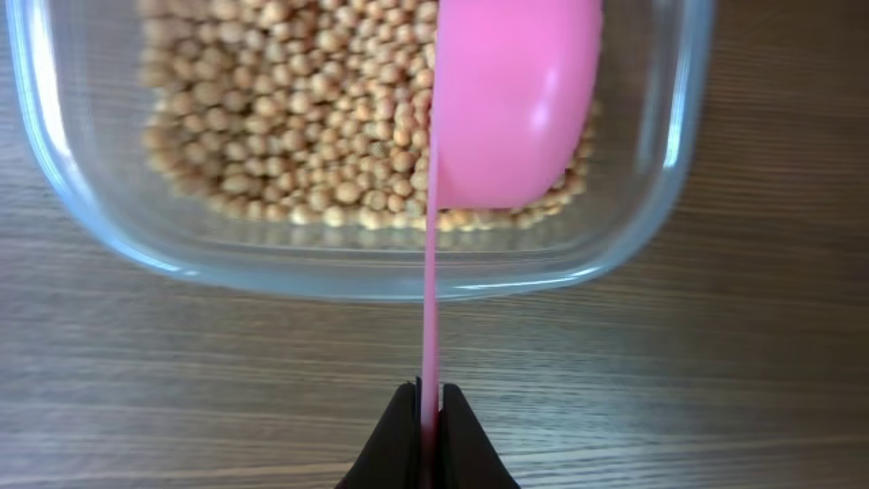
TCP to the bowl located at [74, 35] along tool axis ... 1.3 inches
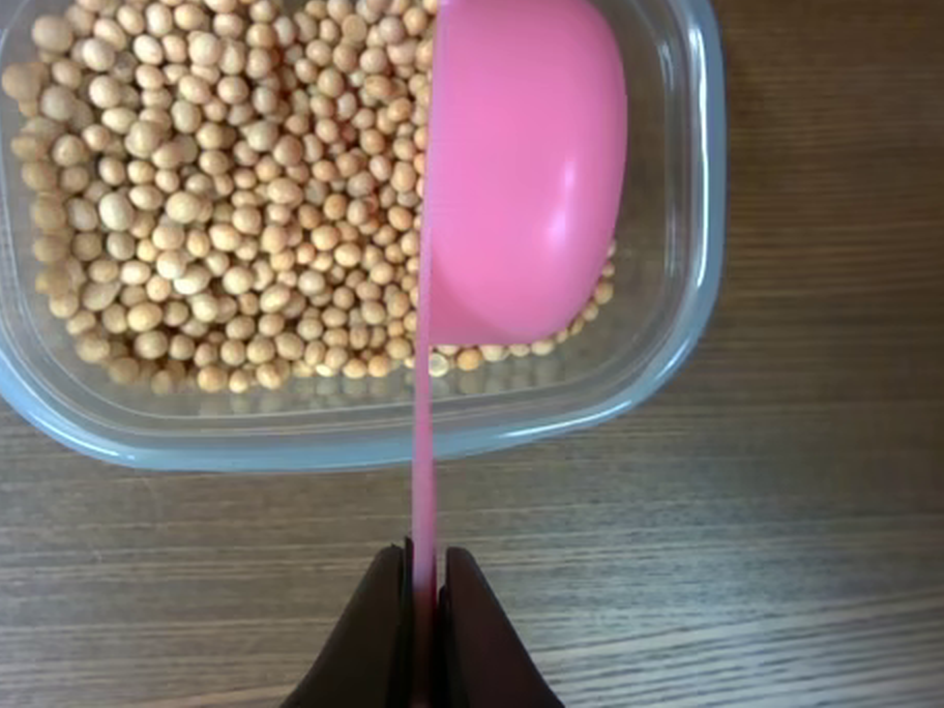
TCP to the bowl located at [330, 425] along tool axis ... 2.2 inches
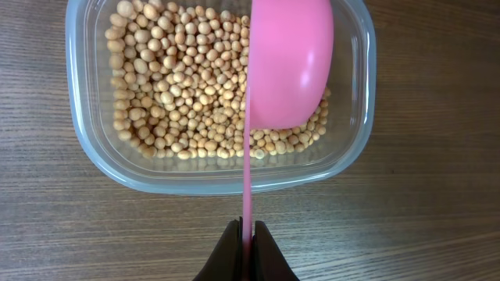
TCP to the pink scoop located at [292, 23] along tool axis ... 1.7 inches
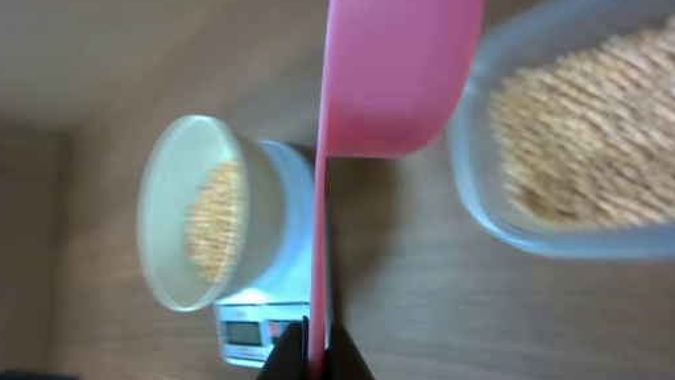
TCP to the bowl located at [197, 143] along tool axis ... 12.5 inches
